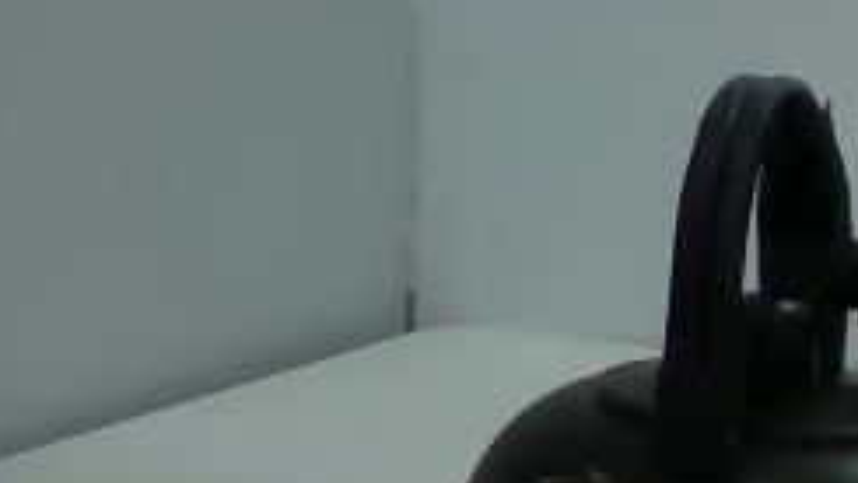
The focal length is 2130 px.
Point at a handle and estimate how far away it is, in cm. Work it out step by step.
Location: (768, 152)
Edges: (747, 400), (783, 77)
Size in pixels = √((783 - 747)² + (400 - 77)²) = 325 px
Real size ≈ 7.2 cm
Distance = focal length · real size / size in pixels = 2130 · 7.2 / 325 = 47.2 cm
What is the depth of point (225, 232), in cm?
86.7
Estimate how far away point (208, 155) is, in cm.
85.4
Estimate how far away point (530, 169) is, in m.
0.970
